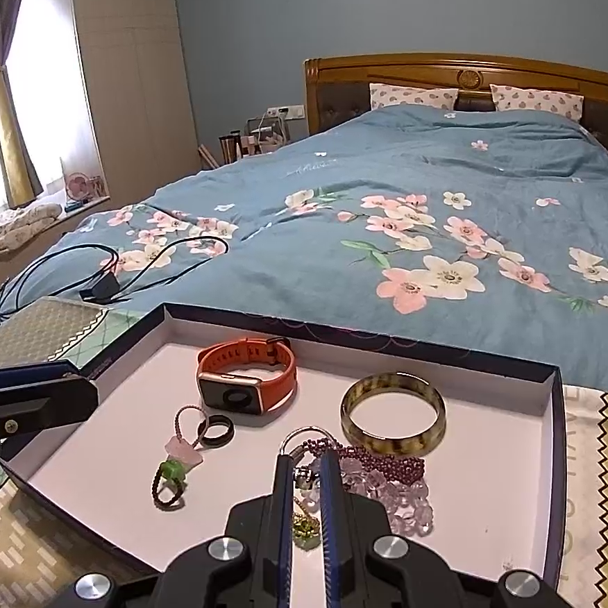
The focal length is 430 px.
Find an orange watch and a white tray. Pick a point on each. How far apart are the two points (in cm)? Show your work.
Orange watch: pixel (240, 394), depth ≈ 25.5 cm
White tray: pixel (495, 475), depth ≈ 20.5 cm
Offset in the image plane ≈ 14.5 cm
Depth offset = 25.5 − 20.5 = 5.0 cm
Distance = √(offset in the image plane² + depth offset²) = √(14.5² + 5.0²) = 15.3 cm
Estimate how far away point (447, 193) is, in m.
0.793
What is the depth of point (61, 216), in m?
2.006
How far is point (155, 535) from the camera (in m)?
0.198
